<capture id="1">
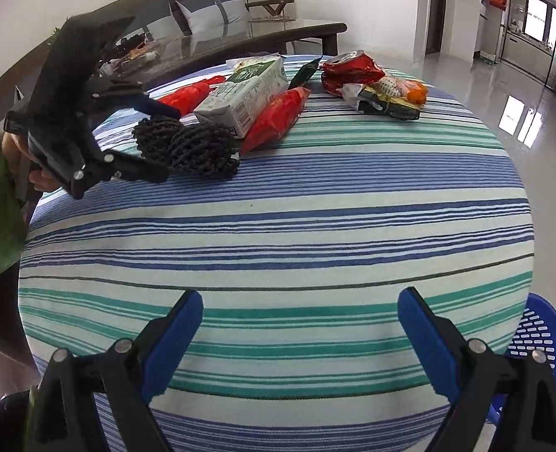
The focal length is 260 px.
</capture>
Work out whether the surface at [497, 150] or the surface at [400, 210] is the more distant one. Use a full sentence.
Of the surface at [497, 150] and the surface at [400, 210], the more remote from the camera is the surface at [497, 150].
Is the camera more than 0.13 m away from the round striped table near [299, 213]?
Yes.
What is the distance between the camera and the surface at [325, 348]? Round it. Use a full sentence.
The camera is separated from the surface at [325, 348] by 0.12 m.
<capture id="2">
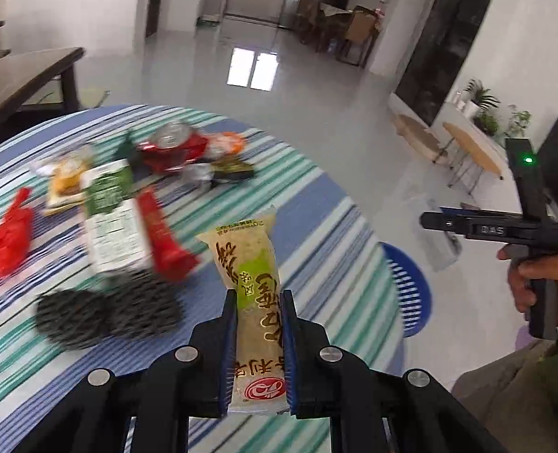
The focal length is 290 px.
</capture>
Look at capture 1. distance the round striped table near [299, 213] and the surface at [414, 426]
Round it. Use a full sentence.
Measured in 3D, the distance from the round striped table near [299, 213] to the surface at [414, 426] is 0.15 m.
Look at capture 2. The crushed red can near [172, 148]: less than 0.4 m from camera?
Yes.
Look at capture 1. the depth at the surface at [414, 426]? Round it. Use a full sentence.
The surface at [414, 426] has a depth from the camera of 0.08 m.
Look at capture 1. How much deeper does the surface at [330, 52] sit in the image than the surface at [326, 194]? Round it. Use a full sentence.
The surface at [330, 52] sits deeper in the scene than the surface at [326, 194], by 0.59 m.
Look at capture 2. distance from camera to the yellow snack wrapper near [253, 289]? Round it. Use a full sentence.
The camera is separated from the yellow snack wrapper near [253, 289] by 0.12 m.
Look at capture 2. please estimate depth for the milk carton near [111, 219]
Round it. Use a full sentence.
The z-distance from the camera to the milk carton near [111, 219] is 0.22 m.
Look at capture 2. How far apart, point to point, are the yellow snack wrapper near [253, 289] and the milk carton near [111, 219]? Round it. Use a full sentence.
The milk carton near [111, 219] lies at a distance from the yellow snack wrapper near [253, 289] of about 0.17 m.
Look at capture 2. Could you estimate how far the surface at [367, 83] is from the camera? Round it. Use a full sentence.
The distance between the camera and the surface at [367, 83] comes out to 2.99 m.
